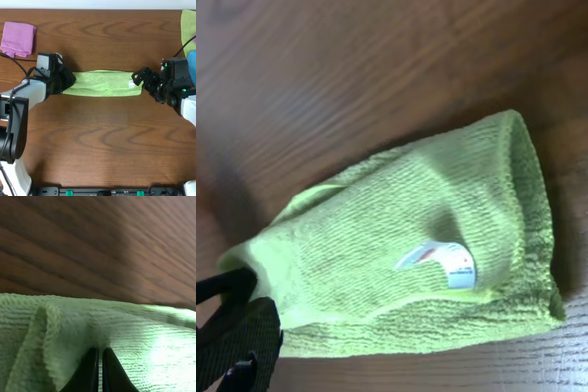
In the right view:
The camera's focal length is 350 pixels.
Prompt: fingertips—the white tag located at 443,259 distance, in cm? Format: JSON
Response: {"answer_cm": 5.5}

